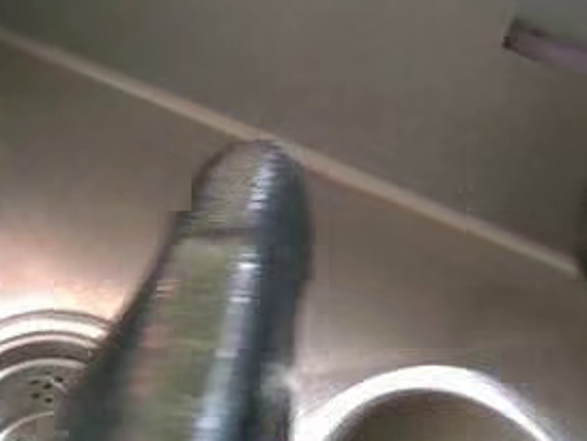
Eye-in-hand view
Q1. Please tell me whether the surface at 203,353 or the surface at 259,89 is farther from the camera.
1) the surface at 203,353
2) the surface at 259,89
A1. 2

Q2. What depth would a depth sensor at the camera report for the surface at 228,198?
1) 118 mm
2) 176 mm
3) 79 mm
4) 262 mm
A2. 3

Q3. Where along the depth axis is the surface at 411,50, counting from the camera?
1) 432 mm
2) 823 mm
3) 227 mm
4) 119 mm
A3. 1

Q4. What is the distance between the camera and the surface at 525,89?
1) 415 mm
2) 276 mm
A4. 1

